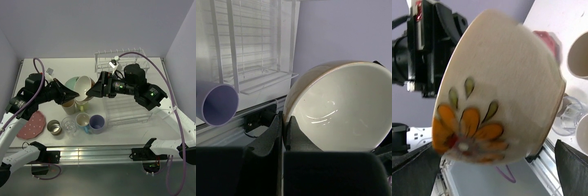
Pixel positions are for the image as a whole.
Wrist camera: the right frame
the orange flower located at 470,129 L-R distance from jaws (cm; use signs: + is right) = -1.3
